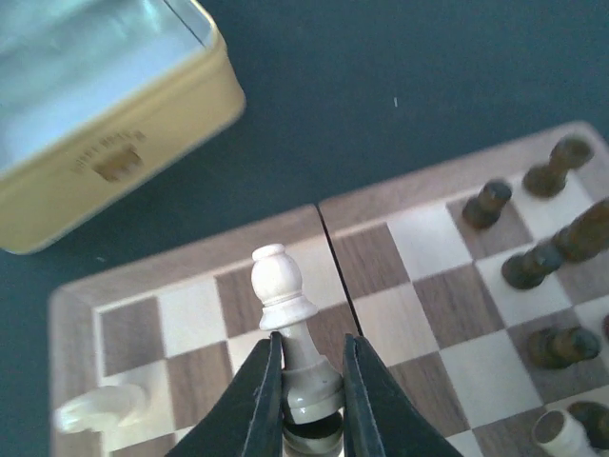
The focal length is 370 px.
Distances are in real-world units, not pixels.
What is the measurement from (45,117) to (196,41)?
4.91 inches

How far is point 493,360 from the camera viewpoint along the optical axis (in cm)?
15.1

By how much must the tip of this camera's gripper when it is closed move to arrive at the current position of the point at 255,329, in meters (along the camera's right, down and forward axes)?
(-0.023, 0.012, 0.072)

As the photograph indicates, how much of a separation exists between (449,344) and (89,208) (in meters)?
0.214

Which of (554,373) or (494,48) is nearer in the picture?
(554,373)

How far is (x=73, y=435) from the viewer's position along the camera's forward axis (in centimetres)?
16.1

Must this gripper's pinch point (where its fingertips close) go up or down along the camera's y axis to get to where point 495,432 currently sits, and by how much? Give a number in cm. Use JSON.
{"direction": "down", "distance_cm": 4.5}

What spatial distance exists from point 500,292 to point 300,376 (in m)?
0.114

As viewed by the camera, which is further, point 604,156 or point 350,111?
point 350,111

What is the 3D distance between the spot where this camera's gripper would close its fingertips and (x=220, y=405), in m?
0.038

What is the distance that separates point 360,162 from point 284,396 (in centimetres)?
16.3

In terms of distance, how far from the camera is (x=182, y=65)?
19.2 cm

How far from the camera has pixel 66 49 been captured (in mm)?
296

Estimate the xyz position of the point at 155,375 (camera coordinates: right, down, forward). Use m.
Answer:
(-0.065, 0.065, 0.166)

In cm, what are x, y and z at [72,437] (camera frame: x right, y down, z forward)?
(-10.0, 9.1, 16.1)

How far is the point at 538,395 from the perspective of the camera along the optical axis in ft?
0.472

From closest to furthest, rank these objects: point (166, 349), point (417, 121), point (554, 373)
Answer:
point (554, 373), point (166, 349), point (417, 121)

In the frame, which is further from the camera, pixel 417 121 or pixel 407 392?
pixel 417 121

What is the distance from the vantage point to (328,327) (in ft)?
0.536

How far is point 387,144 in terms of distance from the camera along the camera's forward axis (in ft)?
0.734

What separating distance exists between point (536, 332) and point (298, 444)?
118 mm

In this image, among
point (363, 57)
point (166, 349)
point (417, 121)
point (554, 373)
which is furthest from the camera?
point (363, 57)

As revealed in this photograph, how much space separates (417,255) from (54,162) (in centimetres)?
18.6

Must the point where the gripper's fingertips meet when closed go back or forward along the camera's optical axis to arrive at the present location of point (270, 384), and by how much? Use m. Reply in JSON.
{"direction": "back", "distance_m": 0.028}

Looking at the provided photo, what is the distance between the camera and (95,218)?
231mm

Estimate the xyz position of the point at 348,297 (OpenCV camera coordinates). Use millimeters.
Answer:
(22, 30, 167)

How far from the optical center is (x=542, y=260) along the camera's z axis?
0.139 meters
